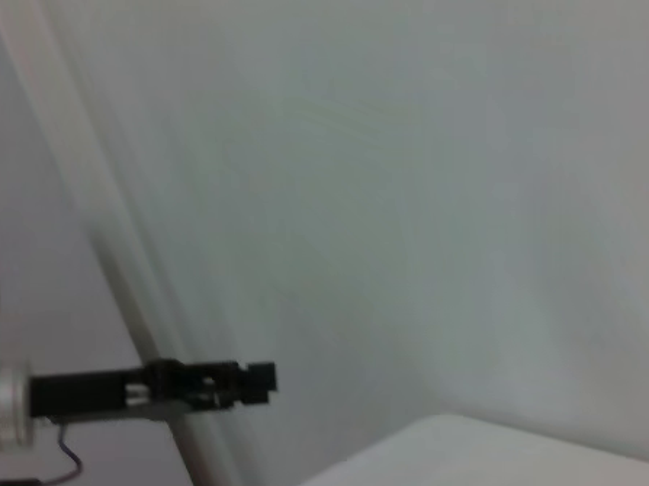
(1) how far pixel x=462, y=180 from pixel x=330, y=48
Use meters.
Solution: 0.18 m or so.
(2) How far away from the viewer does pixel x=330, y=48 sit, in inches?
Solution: It's about 30 in away.
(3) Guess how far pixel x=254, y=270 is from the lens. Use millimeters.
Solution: Maybe 1091 mm.
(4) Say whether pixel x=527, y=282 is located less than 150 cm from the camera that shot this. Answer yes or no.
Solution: yes
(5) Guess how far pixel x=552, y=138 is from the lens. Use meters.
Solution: Estimated at 0.57 m.
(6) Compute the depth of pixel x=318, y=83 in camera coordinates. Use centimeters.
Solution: About 79 cm from the camera.
